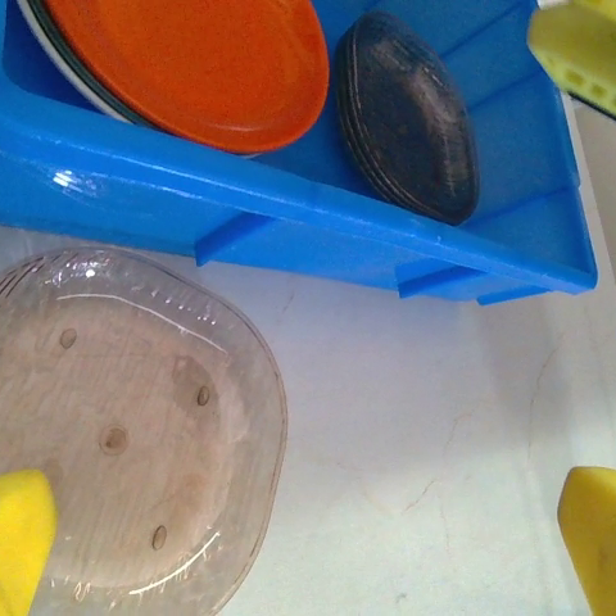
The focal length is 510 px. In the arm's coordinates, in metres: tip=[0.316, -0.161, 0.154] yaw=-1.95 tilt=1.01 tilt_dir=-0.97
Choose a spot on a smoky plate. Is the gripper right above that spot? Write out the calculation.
Smoky plate: pixel (103, 424)
Going straight down, the gripper lands at: (70, 491)
Offset right in the image ≈ 0.009 m
Offset up in the image ≈ 0.025 m
Image right, in the arm's axes = (cos(yaw), sin(yaw)) = (cos(-1.95), sin(-1.95)) = (-0.370, -0.929)
Image up, in the arm's axes = (-sin(yaw), cos(yaw)) = (0.929, -0.370)
Move = offset right · image right + offset up · image up = 0.009 · (-0.370, -0.929) + 0.025 · (0.929, -0.370) = (0.020, -0.018) m
Target = tip + move = (0.316, -0.161) + (0.020, -0.018) = (0.336, -0.179) m
Length of the move = √(0.020² + (-0.018)²) = 0.027 m
Lined up (within 0.02 m)? 0.027 ≥ 0.02, so no
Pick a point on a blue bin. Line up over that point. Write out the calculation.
Blue bin: pixel (311, 217)
Going straight down, the gripper lands at: (70, 491)
Offset right in the image ≈ 0.039 m
Offset up in the image ≈ 0.090 m
Image right, in the arm's axes = (cos(yaw), sin(yaw)) = (cos(-1.95), sin(-1.95)) = (-0.370, -0.929)
Image up, in the arm's axes = (-sin(yaw), cos(yaw)) = (0.929, -0.370)
Move = offset right · image right + offset up · image up = 0.039 · (-0.370, -0.929) + 0.090 · (0.929, -0.370) = (0.069, -0.070) m
Target = tip + move = (0.316, -0.161) + (0.069, -0.070) = (0.385, -0.231) m
Length of the move = √(0.069² + (-0.070)²) = 0.098 m
Lined up to begin with (within 0.02 m)? 0.098 ≥ 0.02, so no
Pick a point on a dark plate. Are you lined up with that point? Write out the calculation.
Dark plate: pixel (406, 114)
Going straight down, the gripper lands at: (70, 491)
Offset right in the image ≈ 0.190 m
Offset up in the image ≈ 0.253 m
Image right, in the arm's axes = (cos(yaw), sin(yaw)) = (cos(-1.95), sin(-1.95)) = (-0.370, -0.929)
Image up, in the arm's axes = (-sin(yaw), cos(yaw)) = (0.929, -0.370)
Move = offset right · image right + offset up · image up = 0.190 · (-0.370, -0.929) + 0.253 · (0.929, -0.370) = (0.165, -0.270) m
Target = tip + move = (0.316, -0.161) + (0.165, -0.270) = (0.481, -0.431) m
Length of the move = √(0.165² + (-0.270)²) = 0.316 m
Lined up (within 0.02 m)? 0.316 ≥ 0.02, so no
